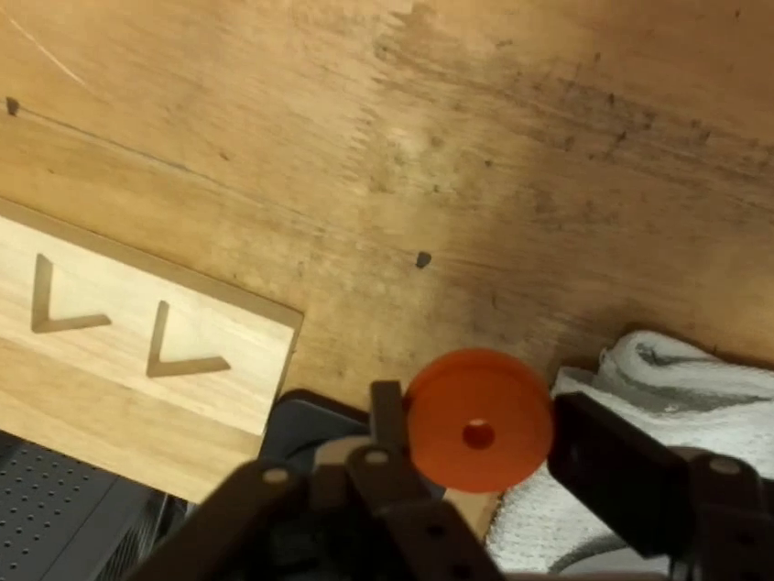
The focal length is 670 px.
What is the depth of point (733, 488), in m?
0.117
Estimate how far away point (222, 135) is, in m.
0.226
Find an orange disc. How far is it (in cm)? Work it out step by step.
Location: (477, 389)
Edges: (479, 348), (479, 493)
Span in pixels = 493 - 348 = 145 px
True span ≈ 3.5 cm
Distance from the camera = focal length * true span / span in pixels = 670 * 3.5 / 145 = 16.2 cm
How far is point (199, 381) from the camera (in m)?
0.259
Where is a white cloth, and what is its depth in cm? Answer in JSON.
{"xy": [697, 404], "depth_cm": 22.4}
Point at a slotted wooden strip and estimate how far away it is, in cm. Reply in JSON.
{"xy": [8, 267], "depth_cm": 25.1}
